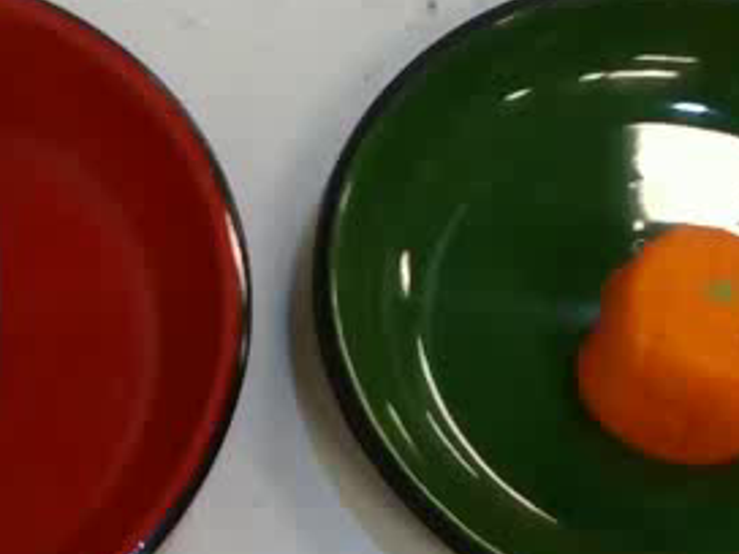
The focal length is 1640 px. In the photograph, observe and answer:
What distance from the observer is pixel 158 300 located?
1.628 feet

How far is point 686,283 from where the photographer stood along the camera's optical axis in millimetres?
464

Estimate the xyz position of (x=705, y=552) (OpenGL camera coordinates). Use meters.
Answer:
(0.095, -0.079, -0.476)

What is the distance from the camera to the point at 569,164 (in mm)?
537

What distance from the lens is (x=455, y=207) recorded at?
0.522 meters

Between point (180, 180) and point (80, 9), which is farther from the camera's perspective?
point (80, 9)

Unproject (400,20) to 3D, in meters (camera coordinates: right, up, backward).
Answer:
(0.010, 0.087, -0.566)

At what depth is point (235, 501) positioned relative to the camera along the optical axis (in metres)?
0.477

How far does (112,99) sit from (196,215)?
51mm

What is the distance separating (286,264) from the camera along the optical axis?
20.39 inches

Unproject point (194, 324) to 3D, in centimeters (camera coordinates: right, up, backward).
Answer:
(-5.1, -1.4, -48.0)

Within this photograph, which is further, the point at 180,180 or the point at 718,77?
the point at 718,77

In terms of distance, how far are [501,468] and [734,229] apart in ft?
0.373

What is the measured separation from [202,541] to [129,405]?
4.7 centimetres

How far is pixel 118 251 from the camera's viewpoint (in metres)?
0.508

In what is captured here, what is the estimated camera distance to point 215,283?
1.561ft

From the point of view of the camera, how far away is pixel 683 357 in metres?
0.456

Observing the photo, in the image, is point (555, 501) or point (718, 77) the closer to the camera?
point (555, 501)

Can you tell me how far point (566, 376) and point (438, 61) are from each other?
0.107m

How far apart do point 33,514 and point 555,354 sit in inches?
6.43

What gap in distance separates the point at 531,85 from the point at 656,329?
0.378 feet
